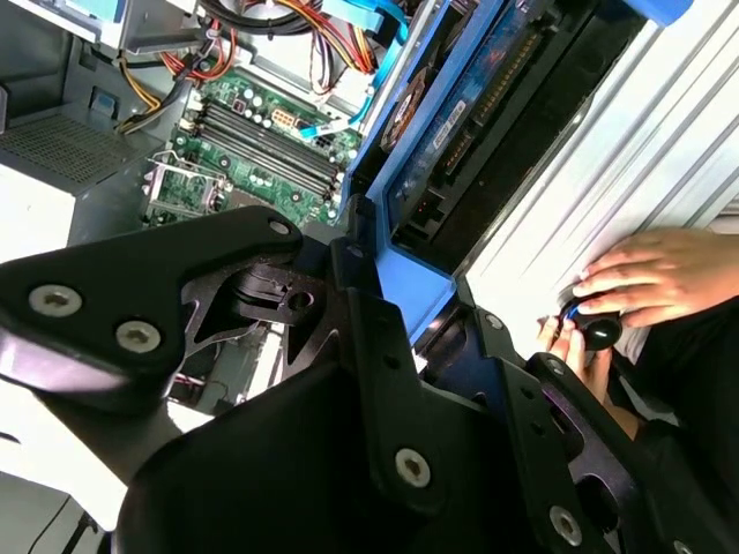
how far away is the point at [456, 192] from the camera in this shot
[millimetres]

135 millimetres

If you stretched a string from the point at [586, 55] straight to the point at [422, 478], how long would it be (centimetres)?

11 centimetres

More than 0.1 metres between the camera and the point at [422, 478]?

no

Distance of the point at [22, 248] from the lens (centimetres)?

33 centimetres

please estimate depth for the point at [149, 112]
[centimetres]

40 centimetres

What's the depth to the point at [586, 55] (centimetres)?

11 centimetres

